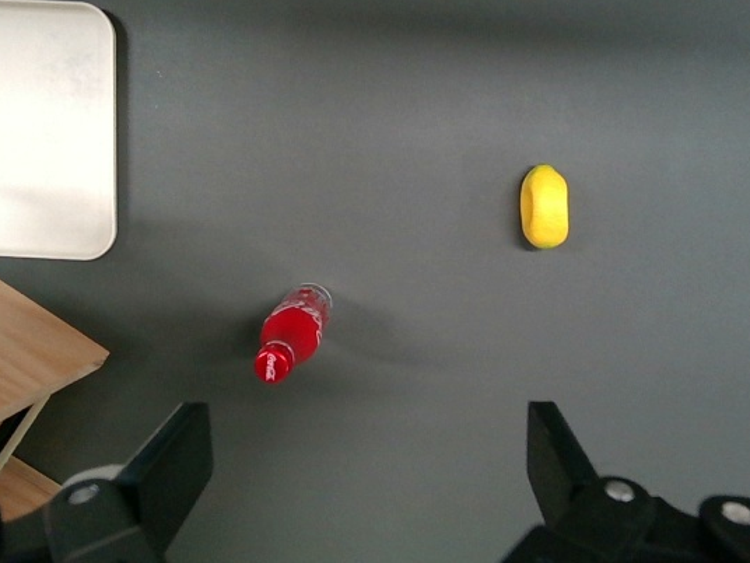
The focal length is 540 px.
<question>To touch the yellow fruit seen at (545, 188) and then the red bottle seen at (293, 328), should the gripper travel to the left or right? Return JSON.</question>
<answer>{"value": "left"}</answer>
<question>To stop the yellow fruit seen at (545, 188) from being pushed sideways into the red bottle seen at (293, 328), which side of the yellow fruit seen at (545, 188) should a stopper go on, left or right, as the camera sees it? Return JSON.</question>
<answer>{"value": "left"}</answer>
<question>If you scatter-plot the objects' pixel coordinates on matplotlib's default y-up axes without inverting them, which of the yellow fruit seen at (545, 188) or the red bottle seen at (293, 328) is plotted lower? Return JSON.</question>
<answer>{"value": "the yellow fruit"}</answer>
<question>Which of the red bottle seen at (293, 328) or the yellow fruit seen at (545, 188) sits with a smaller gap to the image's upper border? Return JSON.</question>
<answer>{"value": "the yellow fruit"}</answer>
